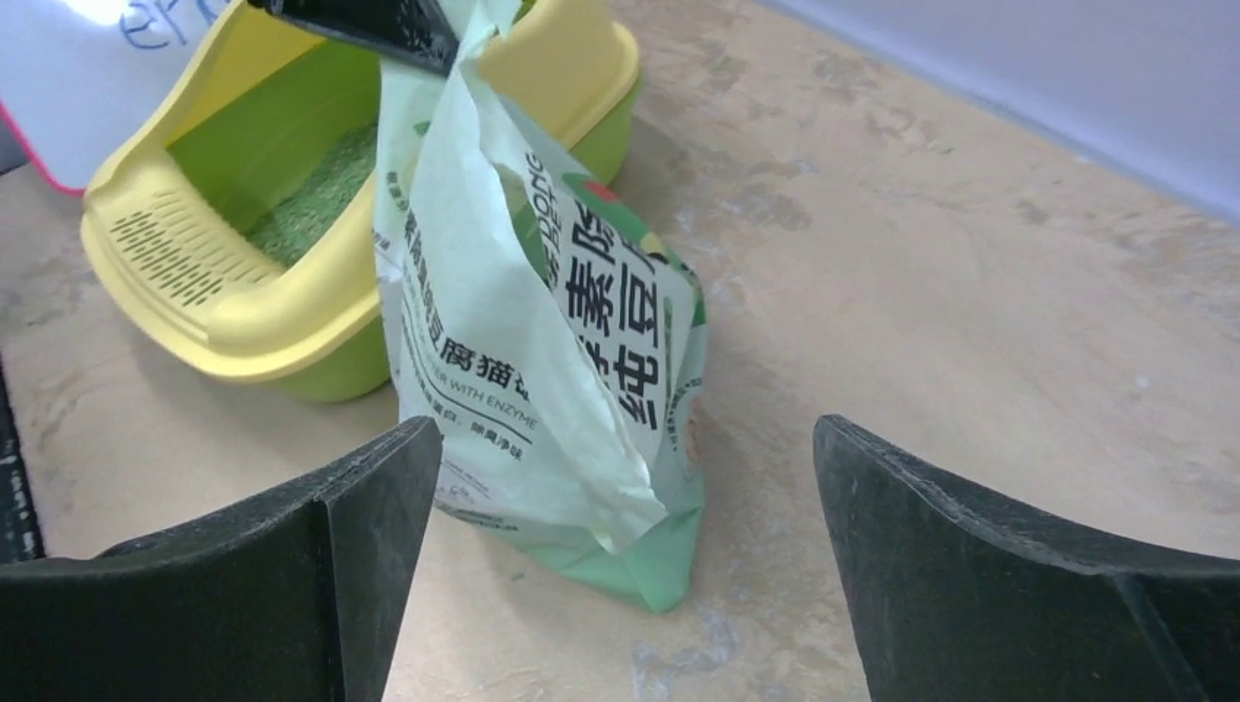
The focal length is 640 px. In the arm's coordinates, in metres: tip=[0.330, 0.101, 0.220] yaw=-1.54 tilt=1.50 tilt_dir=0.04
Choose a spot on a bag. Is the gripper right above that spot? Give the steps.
Bag: at (549, 332)
Where the gripper would land: (637, 469)
Gap right in the image ≈ -0.023 m
Gap up in the image ≈ 0.038 m
Image right, in the arm's axes = (cos(yaw), sin(yaw)) = (cos(-1.54), sin(-1.54)) = (0.031, -1.000)
Image up, in the arm's axes = (-sin(yaw), cos(yaw)) = (1.000, 0.031)
Move = gap right · image right + gap up · image up = -0.023 · (0.031, -1.000) + 0.038 · (1.000, 0.031) = (0.037, 0.024) m
New position = tip + move = (0.330, 0.101) + (0.037, 0.024) = (0.367, 0.125) m
Distance to move = √(0.037² + 0.024²) = 0.044 m
Lined up (within 0.02 m)? 0.044 ≥ 0.02, so no
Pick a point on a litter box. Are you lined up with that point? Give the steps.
Litter box: at (269, 322)
Where the gripper would land: (637, 469)
Gap right in the image ≈ -0.202 m
Gap up in the image ≈ 0.132 m
Image right, in the arm's axes = (cos(yaw), sin(yaw)) = (cos(-1.54), sin(-1.54)) = (0.031, -1.000)
Image up, in the arm's axes = (-sin(yaw), cos(yaw)) = (1.000, 0.031)
Move = gap right · image right + gap up · image up = -0.202 · (0.031, -1.000) + 0.132 · (1.000, 0.031) = (0.126, 0.206) m
New position = tip + move = (0.330, 0.101) + (0.126, 0.206) = (0.456, 0.307) m
Distance to move = √(0.126² + 0.206²) = 0.241 m
Lined up (within 0.02 m)? 0.241 ≥ 0.02, so no
